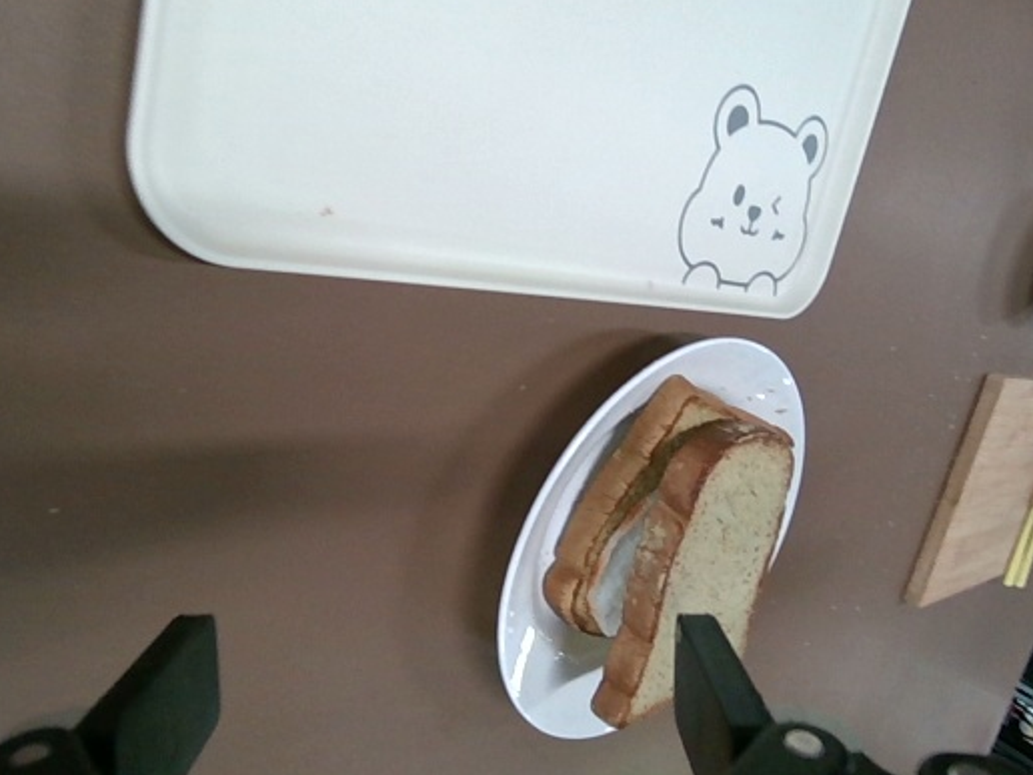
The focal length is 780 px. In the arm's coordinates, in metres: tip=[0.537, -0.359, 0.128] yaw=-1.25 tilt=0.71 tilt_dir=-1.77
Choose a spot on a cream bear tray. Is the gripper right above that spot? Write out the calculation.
Cream bear tray: pixel (573, 73)
Spot straight below the gripper: (228, 397)
Offset right in the image: about 0.154 m
Offset up in the image: about 0.093 m
Image right, in the arm's axes = (cos(yaw), sin(yaw)) = (cos(-1.25), sin(-1.25)) = (0.315, -0.949)
Image up, in the arm's axes = (-sin(yaw), cos(yaw)) = (0.949, 0.315)
Move = offset right * image right + offset up * image up = 0.154 * (0.315, -0.949) + 0.093 * (0.949, 0.315) = (0.137, -0.117) m
Goal = tip + move = (0.537, -0.359) + (0.137, -0.117) = (0.674, -0.476) m
Distance to move = sqrt(0.137^2 + (-0.117)^2) = 0.180 m
Lined up (within 0.02 m)? 0.180 >= 0.02, so no
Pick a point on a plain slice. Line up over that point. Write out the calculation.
Plain slice: pixel (613, 503)
Spot straight below the gripper: (228, 397)
Offset right in the image: about 0.156 m
Offset up in the image: about -0.096 m
Image right, in the arm's axes = (cos(yaw), sin(yaw)) = (cos(-1.25), sin(-1.25)) = (0.315, -0.949)
Image up, in the arm's axes = (-sin(yaw), cos(yaw)) = (0.949, 0.315)
Move = offset right * image right + offset up * image up = 0.156 * (0.315, -0.949) + (-0.096) * (0.949, 0.315) = (-0.042, -0.178) m
Goal = tip + move = (0.537, -0.359) + (-0.042, -0.178) = (0.495, -0.537) m
Distance to move = sqrt((-0.042)^2 + (-0.178)^2) = 0.183 m
Already lined up (within 0.02 m)? 0.183 >= 0.02, so no
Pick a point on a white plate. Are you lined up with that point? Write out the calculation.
White plate: pixel (551, 663)
Spot straight below the gripper: (228, 397)
Offset right in the image: about 0.126 m
Offset up in the image: about -0.186 m
Image right, in the arm's axes = (cos(yaw), sin(yaw)) = (cos(-1.25), sin(-1.25)) = (0.315, -0.949)
Image up, in the arm's axes = (-sin(yaw), cos(yaw)) = (0.949, 0.315)
Move = offset right * image right + offset up * image up = 0.126 * (0.315, -0.949) + (-0.186) * (0.949, 0.315) = (-0.137, -0.178) m
Goal = tip + move = (0.537, -0.359) + (-0.137, -0.178) = (0.400, -0.537) m
Distance to move = sqrt((-0.137)^2 + (-0.178)^2) = 0.225 m
Lined up (within 0.02 m)? 0.225 >= 0.02, so no
